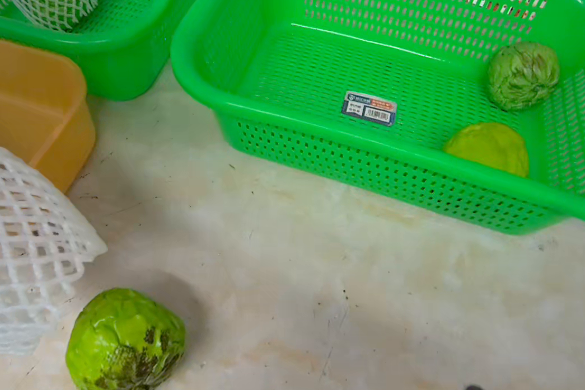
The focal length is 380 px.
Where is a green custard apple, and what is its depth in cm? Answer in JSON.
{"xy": [127, 338], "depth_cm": 22.1}
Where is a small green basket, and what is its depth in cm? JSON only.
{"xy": [329, 12], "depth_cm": 44.6}
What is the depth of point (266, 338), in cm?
28.5
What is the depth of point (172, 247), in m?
0.318
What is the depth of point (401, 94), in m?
0.416
